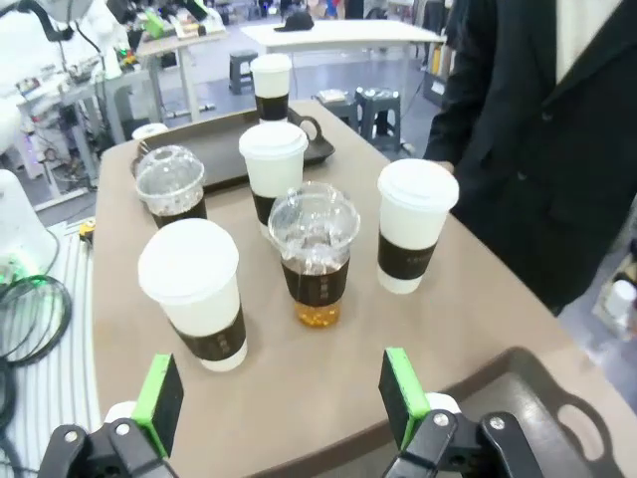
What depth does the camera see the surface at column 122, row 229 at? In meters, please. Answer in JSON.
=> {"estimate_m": 0.572}
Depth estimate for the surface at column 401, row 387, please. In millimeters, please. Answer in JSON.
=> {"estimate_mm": 103}
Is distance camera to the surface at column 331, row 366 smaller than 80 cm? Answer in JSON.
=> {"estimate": true}
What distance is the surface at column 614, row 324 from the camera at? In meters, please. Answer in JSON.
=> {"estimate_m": 1.348}
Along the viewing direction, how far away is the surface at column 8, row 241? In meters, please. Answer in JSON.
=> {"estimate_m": 0.586}
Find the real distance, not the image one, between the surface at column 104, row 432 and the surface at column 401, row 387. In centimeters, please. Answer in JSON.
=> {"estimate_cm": 8.9}
